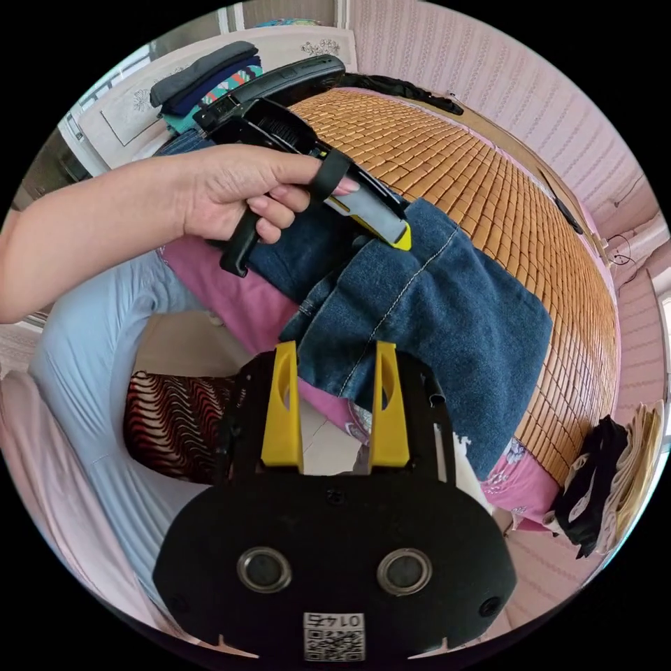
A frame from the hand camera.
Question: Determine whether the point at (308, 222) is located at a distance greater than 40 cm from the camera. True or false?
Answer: False

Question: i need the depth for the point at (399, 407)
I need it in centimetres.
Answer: 7.5 cm

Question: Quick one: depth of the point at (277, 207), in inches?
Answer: 4.8 in

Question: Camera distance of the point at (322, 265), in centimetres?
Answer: 17.8 cm

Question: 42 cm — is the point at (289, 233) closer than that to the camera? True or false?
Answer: True

